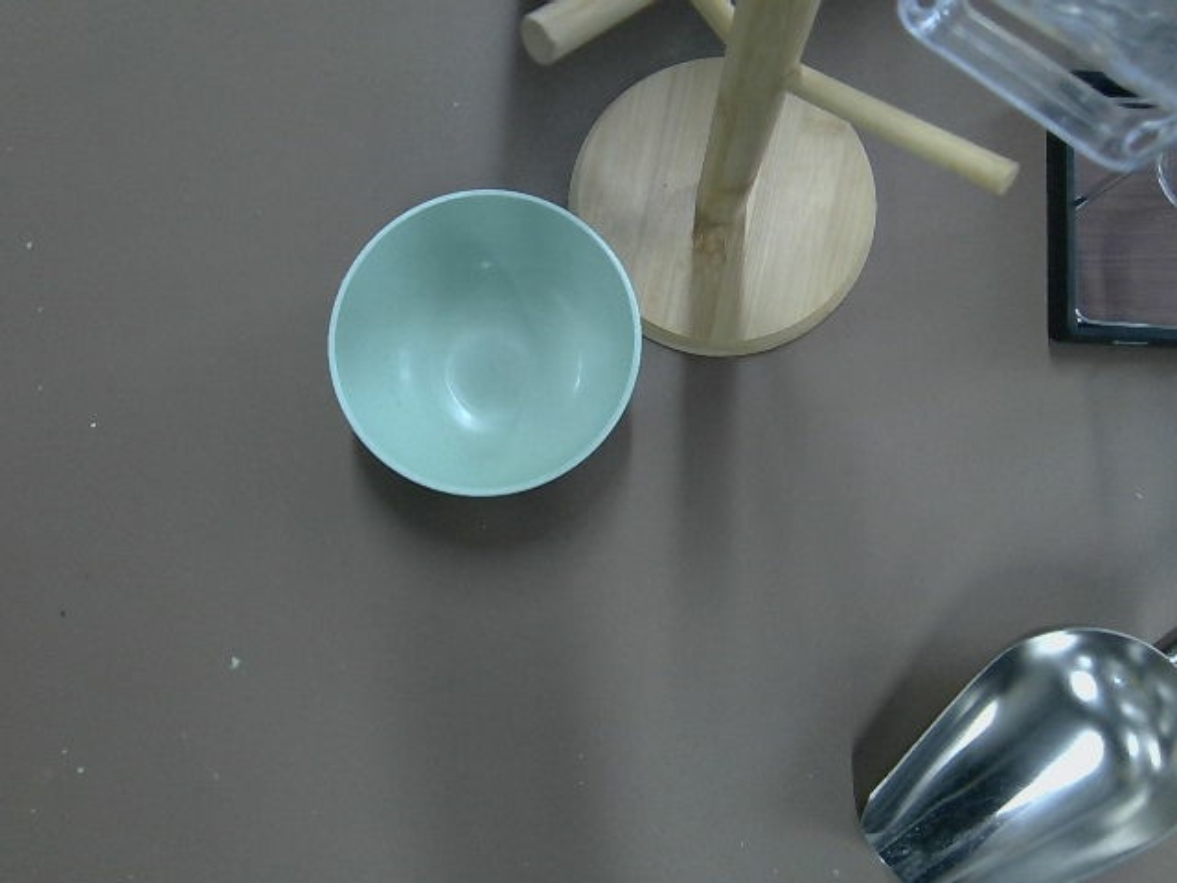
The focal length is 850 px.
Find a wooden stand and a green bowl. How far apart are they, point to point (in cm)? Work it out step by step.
Wooden stand: pixel (738, 221), depth ≈ 41.4 cm
Green bowl: pixel (484, 341), depth ≈ 41.2 cm
Gap across the image ≈ 13.7 cm
Depth gap = 41.4 − 41.2 = 0.2 cm
Total distance = √(gap across the image² + depth gap²) = √(13.7² + 0.2²) = 13.7 cm
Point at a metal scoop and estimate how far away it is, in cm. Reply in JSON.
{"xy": [1032, 764], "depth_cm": 37.4}
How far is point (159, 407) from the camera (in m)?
0.424
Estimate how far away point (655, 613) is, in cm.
40.3
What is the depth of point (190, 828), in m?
0.396
